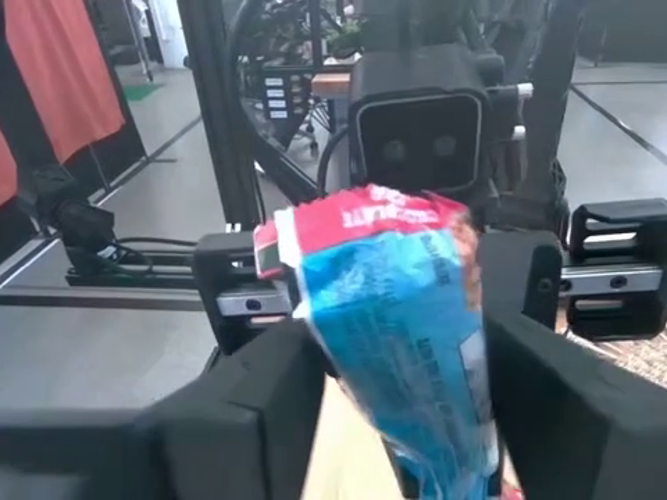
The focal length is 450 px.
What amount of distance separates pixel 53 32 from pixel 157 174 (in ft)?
3.473

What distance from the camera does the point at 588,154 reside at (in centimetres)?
305.2

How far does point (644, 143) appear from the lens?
3.158 metres

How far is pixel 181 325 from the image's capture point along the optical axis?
1.860 metres

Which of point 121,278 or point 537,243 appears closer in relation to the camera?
point 537,243

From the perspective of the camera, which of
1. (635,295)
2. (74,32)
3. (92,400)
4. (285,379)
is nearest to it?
(285,379)

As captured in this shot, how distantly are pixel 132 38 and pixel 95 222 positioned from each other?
4551 millimetres

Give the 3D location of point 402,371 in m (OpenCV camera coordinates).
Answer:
(0.013, 0.022, 0.082)

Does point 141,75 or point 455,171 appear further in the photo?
point 141,75

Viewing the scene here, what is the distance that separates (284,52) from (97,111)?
61.99 inches

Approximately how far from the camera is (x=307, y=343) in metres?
0.084

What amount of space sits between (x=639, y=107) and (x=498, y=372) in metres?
4.785

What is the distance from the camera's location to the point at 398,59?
0.159 m

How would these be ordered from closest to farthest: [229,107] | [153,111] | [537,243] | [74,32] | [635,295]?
[537,243] → [635,295] → [229,107] → [74,32] → [153,111]

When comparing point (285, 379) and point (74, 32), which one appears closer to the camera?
point (285, 379)

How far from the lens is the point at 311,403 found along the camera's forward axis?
0.287 ft

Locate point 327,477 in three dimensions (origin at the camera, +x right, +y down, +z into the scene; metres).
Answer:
(-0.005, 0.199, 0.392)

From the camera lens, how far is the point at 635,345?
18.81 inches

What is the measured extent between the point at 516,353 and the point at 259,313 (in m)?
0.119

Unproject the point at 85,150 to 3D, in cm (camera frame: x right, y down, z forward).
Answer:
(-150.3, -60.5, 280.8)

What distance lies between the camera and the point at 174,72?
5227 mm

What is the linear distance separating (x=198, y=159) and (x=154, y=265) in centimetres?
298.0

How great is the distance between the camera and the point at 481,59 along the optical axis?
0.495 feet
